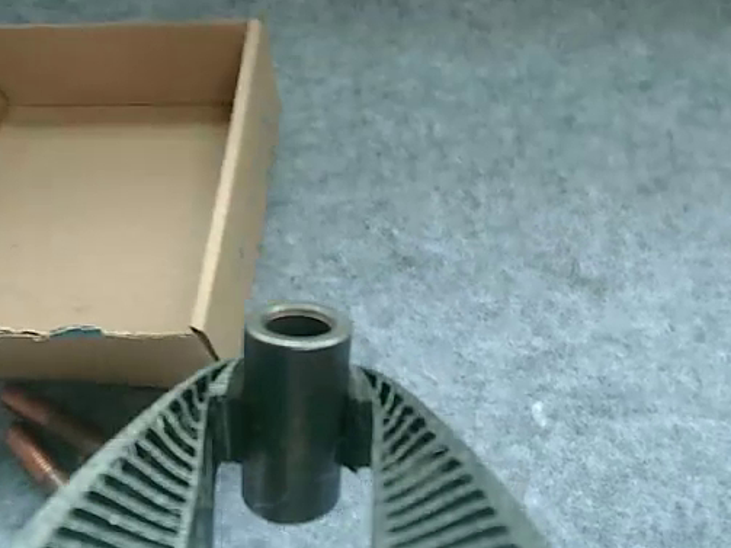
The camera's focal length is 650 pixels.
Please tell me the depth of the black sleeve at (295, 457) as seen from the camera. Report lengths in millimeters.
Roughly 112 mm from the viewpoint.
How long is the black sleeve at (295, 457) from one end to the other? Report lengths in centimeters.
It's 4 cm long.
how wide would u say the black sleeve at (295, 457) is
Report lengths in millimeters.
I'd say 17 mm.
